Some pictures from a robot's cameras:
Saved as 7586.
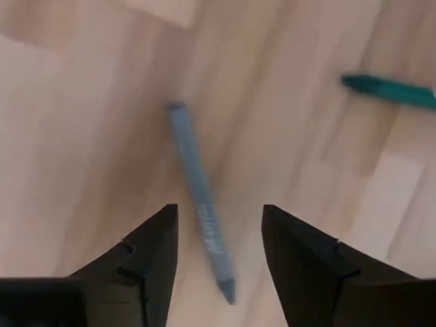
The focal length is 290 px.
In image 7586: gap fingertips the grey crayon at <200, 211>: 1.5 cm
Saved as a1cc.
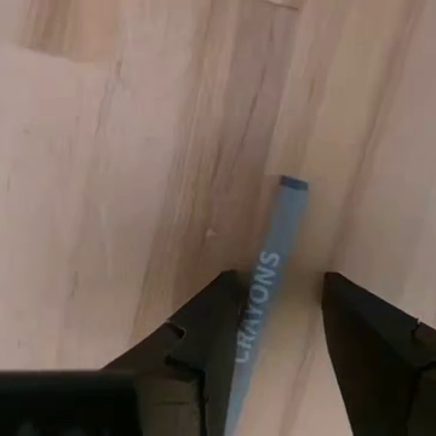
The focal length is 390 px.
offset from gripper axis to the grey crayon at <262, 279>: 0.6 cm to the left, 0.7 cm up
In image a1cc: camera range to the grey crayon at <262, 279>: 10.0 cm
